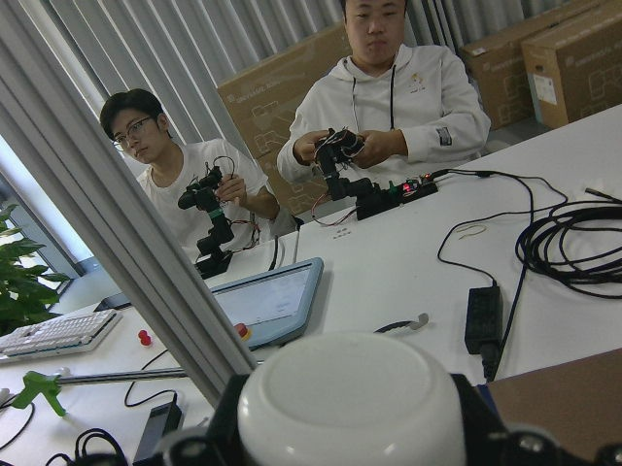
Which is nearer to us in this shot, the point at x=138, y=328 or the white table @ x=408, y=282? The white table @ x=408, y=282
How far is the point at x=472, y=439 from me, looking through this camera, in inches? 4.9 in
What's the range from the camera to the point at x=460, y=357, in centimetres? 63.3 cm
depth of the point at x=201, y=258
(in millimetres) 1178 mm
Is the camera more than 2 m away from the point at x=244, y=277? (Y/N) N
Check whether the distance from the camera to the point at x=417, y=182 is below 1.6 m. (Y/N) Y
